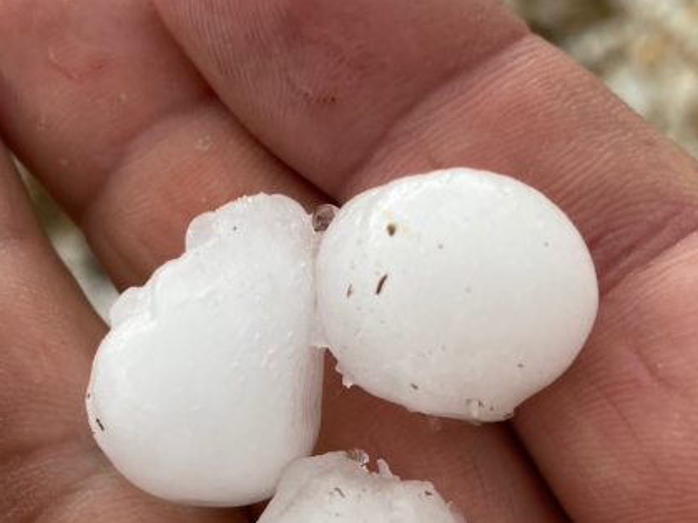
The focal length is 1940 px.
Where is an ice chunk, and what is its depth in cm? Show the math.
Pixel: (216, 361)
Opposite edges: (167, 497), (276, 195)
Size in the image = √((276 − 167)² + (497 − 195)²) = 321 px
True size ≈ 2.7 cm
Distance = focal length × true size ÷ size in the image = 1940 × 2.7 ÷ 321 = 16.3 cm
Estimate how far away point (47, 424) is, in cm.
16.8
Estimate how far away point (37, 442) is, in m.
0.168
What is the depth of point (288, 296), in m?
0.165
